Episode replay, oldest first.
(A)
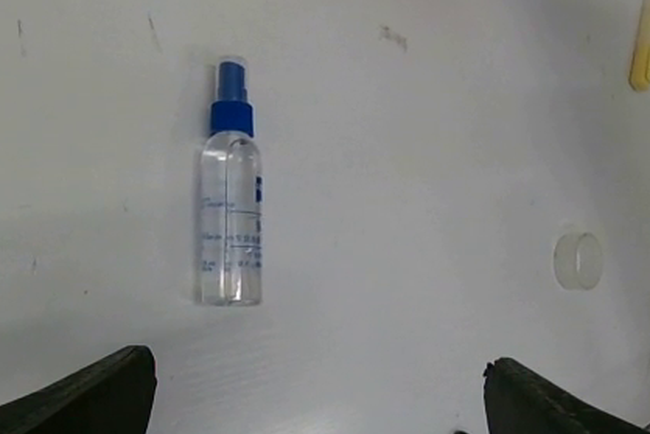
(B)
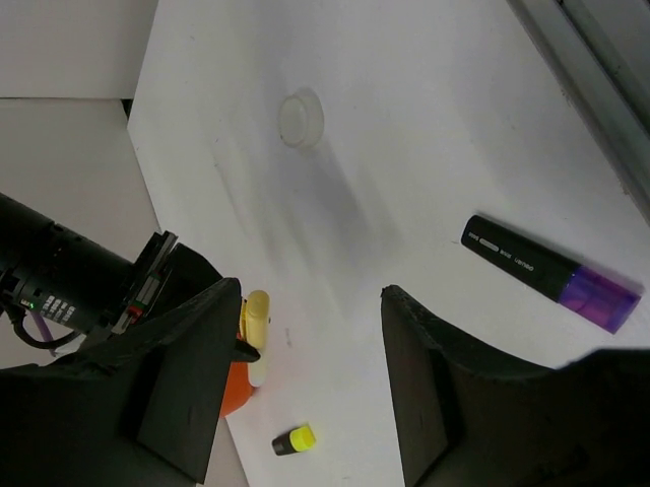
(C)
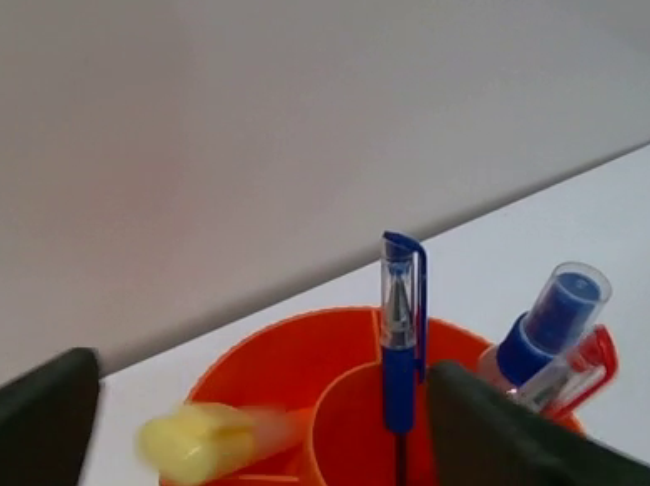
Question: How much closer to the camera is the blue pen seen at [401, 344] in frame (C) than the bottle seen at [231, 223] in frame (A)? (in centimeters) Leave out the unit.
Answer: 11.5

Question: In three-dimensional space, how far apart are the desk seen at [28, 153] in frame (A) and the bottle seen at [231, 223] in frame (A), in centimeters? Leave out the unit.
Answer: 9.7

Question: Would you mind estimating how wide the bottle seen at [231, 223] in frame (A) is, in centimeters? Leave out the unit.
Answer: 3.4

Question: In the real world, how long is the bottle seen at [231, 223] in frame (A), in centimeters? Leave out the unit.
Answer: 12.8

